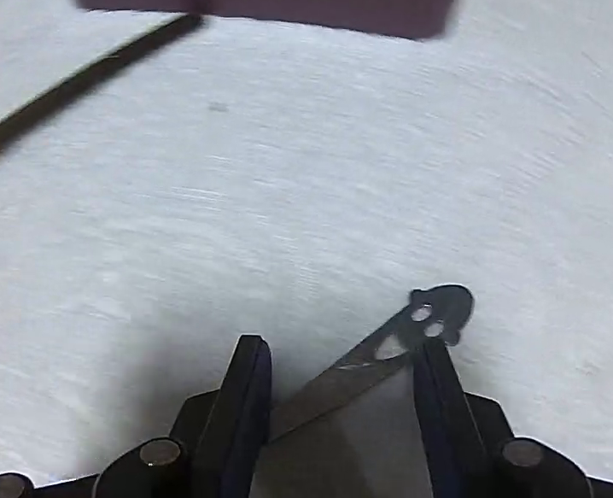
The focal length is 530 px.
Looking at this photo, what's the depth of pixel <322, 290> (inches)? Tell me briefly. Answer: Estimated at 5.4 inches.
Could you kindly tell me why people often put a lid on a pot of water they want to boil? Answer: A lid keeps the heat in, so the water boils sooner.
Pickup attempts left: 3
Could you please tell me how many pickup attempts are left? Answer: There are 3 pickup attempts left.
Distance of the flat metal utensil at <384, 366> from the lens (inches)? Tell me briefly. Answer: About 5.0 inches from the camera.
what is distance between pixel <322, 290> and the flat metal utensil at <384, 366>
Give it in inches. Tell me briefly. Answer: roughly 1.0 inches
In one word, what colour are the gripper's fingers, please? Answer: Black
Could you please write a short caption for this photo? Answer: Robot gripper over a flat metal piece
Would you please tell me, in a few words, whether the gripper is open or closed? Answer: It is open
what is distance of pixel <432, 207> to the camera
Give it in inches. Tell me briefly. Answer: 6.0 inches from the camera.
